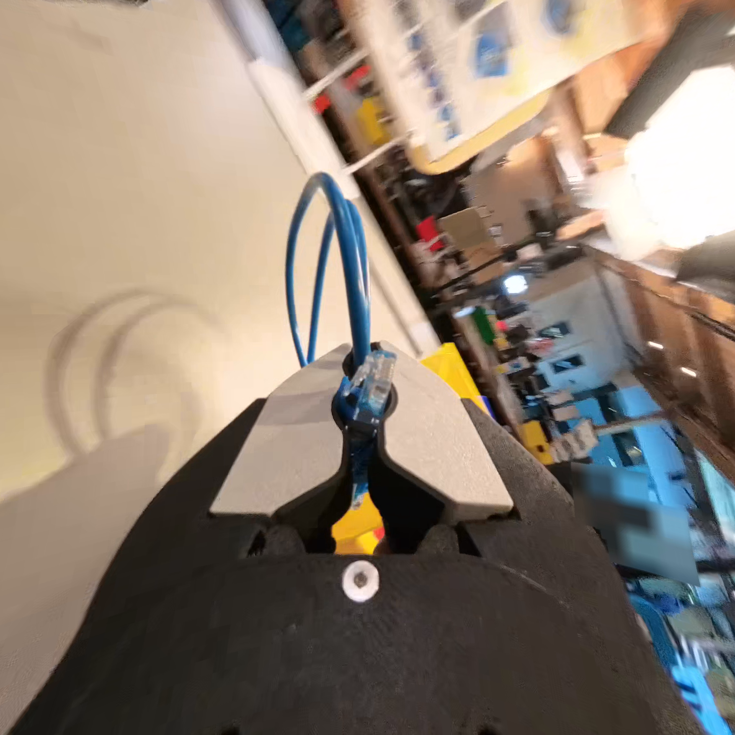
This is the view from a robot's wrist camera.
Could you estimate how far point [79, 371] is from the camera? Around 166mm.
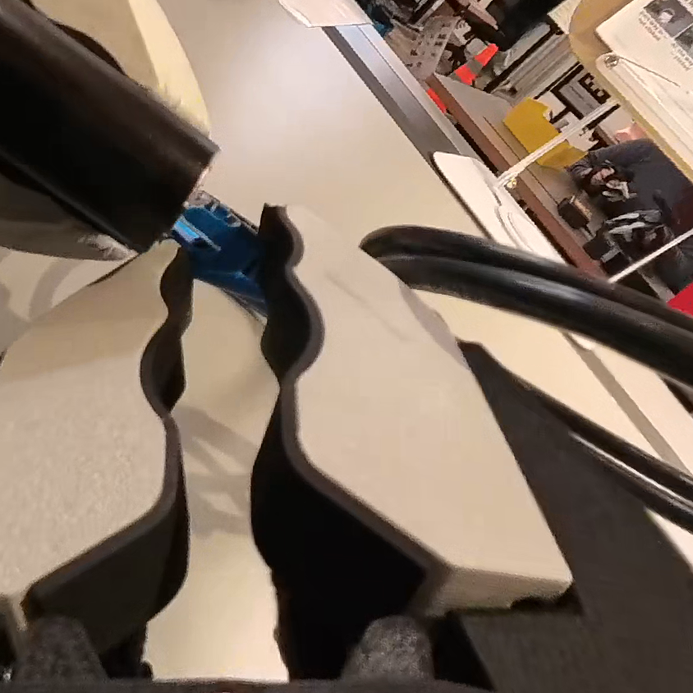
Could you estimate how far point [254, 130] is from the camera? Around 393mm.
